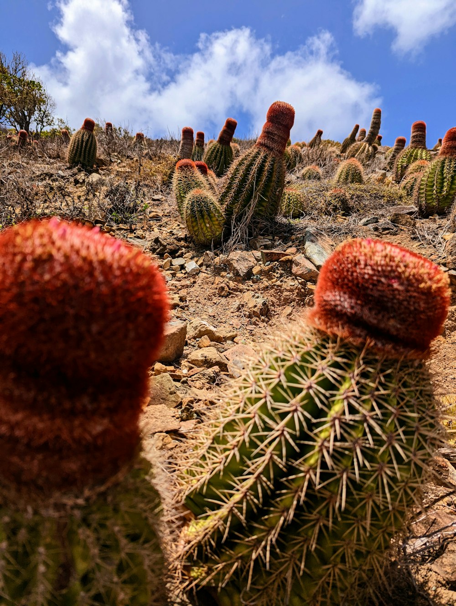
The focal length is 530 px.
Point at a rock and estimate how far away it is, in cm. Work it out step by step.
Pixel: (208, 358)
Edge pixels: (188, 356), (227, 362)
Size in the image = sqrt((227 - 188)**2 + (362 - 356)**2) = 39 px
Actual size ~ 8.0 cm
Distance = focal length * actual size / size in the image = 530 * 8.0 / 39 = 108.7 cm
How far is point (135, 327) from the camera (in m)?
0.586
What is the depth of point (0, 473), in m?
0.592
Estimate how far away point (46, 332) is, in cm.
56.9
